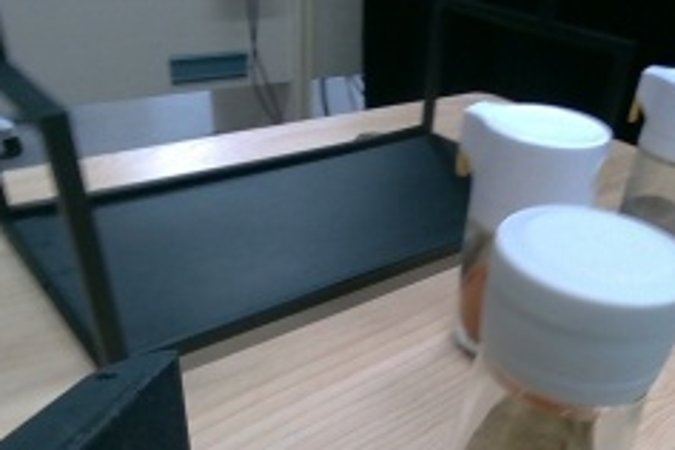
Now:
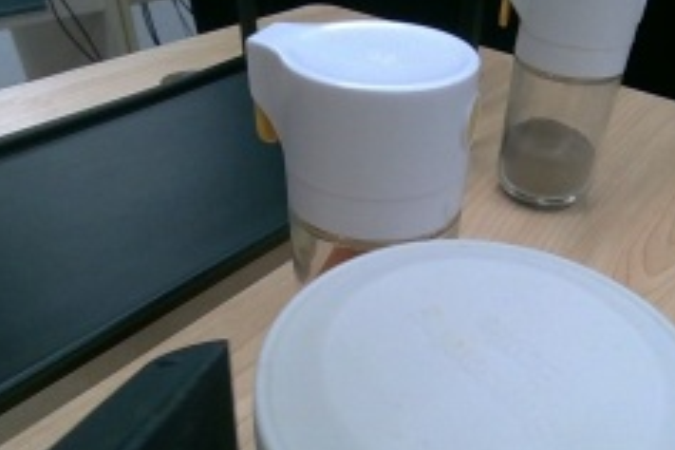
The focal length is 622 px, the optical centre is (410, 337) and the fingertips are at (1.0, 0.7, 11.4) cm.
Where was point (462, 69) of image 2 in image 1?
[599, 139]
